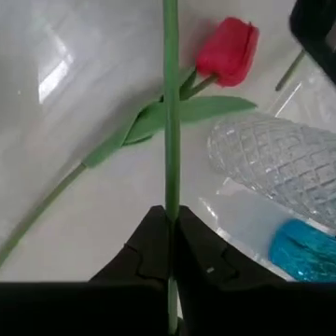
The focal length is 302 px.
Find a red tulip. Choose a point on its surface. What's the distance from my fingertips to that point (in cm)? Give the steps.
Where the fingertips would meet: at (170, 220), depth: about 10.9 cm
Red tulip: at (230, 50), depth: about 17.8 cm
Forward = object depth - fingertip depth = 17.8 - 10.9 = 6.9 cm
Right of the fingertips: about 4.3 cm
Down from the fingertips: about -8.9 cm
Distance = sqrt(forward^2 + right^2 + down^2) = sqrt(6.9^2 + 4.3^2 + (-8.9)^2) = 12.1 cm
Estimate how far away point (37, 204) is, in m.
0.18
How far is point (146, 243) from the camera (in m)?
0.07
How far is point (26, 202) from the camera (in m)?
0.17
